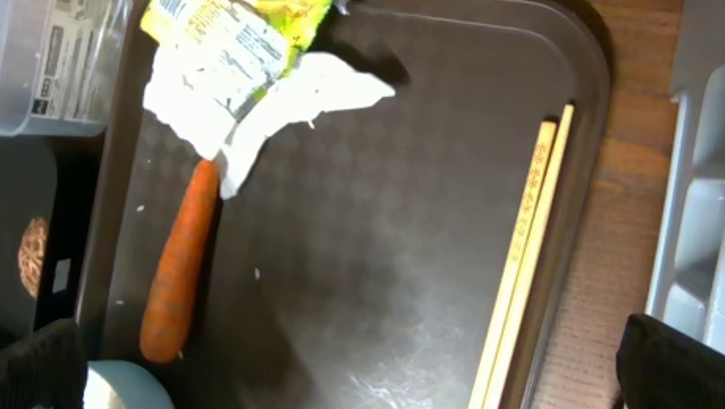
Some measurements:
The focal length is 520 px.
Distance between the point at [368, 271] and the point at [163, 119] please
In inches, please.
About 6.8 in
Pick the nearer of the point at [258, 21] and the point at [233, 403].
The point at [258, 21]
Need depth of the point at [56, 100] from the camera. In inches, please.
About 12.6 in
How far is the point at [163, 119] from where the picture was taken in inches?
About 13.4 in
From the camera, how far is the point at [260, 65] in inches?
About 11.3 in
Report the depth value at the point at [368, 271]. In inches, please.
About 11.6 in
